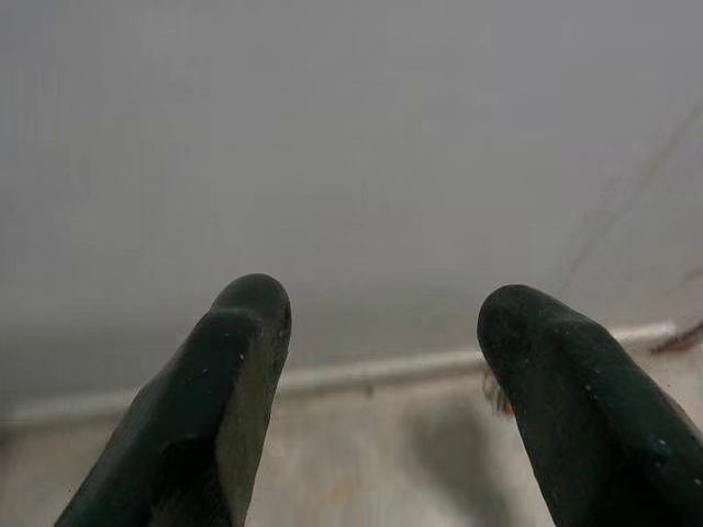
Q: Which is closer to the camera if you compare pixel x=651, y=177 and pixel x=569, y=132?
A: Pixel x=569, y=132
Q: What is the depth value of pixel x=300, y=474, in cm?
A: 69.1 cm
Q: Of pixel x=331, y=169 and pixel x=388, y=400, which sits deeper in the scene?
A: Pixel x=388, y=400
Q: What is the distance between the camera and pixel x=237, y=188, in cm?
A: 31.2 cm
